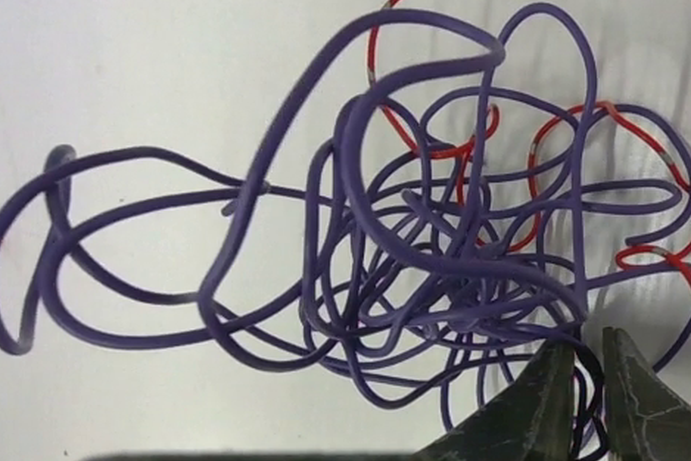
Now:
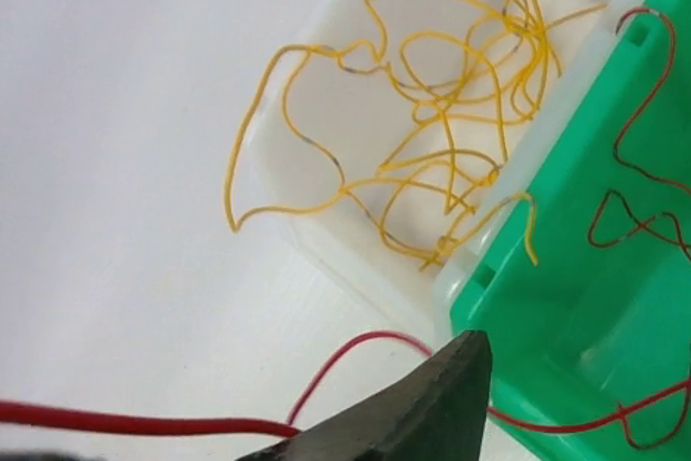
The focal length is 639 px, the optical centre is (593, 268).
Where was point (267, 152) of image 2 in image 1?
out of view
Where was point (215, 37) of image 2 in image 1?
out of view
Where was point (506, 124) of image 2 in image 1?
out of view
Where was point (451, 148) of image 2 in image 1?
out of view
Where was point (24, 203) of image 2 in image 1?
out of view
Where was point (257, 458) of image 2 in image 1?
on the gripper
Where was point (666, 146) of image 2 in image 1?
out of view
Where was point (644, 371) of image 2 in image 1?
out of view
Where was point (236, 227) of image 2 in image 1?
out of view
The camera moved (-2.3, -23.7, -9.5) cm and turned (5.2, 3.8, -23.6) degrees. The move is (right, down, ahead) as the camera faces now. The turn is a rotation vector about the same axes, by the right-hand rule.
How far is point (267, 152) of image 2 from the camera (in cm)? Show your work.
Match in image 1: out of view, so can't triangulate
Depth ~ 24.7 cm
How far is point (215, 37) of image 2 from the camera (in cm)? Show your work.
Match in image 1: out of view, so can't triangulate
Depth ~ 36.5 cm
